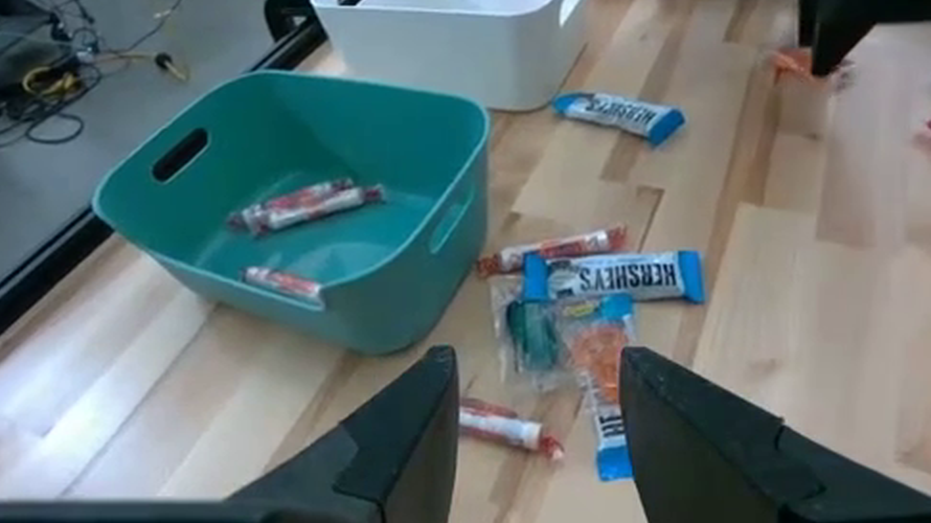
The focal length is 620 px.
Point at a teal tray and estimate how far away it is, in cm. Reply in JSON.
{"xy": [290, 131], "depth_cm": 42.3}
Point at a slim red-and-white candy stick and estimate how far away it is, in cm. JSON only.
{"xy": [489, 422], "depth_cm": 28.5}
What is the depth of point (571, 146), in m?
0.428
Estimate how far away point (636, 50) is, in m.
0.499
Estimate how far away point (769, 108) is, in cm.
42.3
